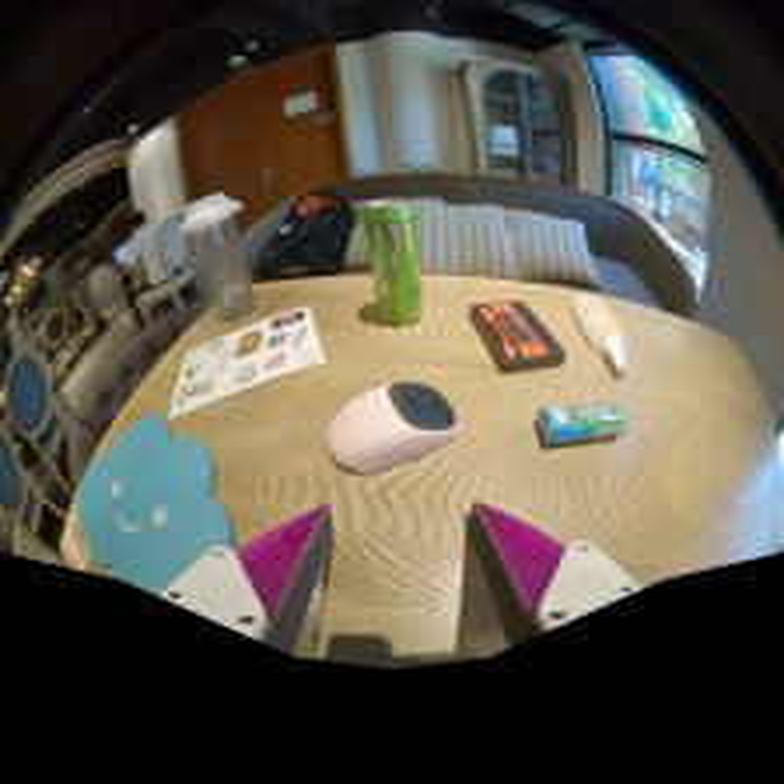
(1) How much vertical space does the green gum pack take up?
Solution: About 2.2 cm
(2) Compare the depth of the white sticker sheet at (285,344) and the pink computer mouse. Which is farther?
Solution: The white sticker sheet
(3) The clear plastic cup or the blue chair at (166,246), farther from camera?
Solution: The blue chair
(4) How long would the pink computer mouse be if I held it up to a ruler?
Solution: About 9.9 cm
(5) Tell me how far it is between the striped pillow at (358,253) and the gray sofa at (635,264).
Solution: About 119.2 cm
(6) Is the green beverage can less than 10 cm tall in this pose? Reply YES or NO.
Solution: NO
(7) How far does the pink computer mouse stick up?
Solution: About 3.6 cm
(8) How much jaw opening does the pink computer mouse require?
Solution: About 6.0 cm
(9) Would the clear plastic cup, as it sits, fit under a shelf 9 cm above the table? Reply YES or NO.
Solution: NO
